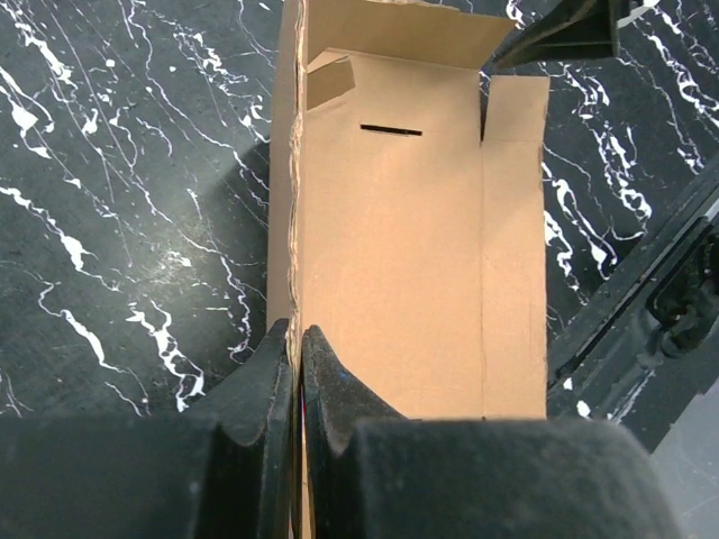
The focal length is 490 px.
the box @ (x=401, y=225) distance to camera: 0.437 m.
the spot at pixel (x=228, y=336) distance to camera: 0.383 m.
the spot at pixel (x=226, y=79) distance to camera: 0.405 m.
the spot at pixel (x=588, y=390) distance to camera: 0.499 m.
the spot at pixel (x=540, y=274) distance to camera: 0.466 m.
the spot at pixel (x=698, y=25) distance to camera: 0.601 m.
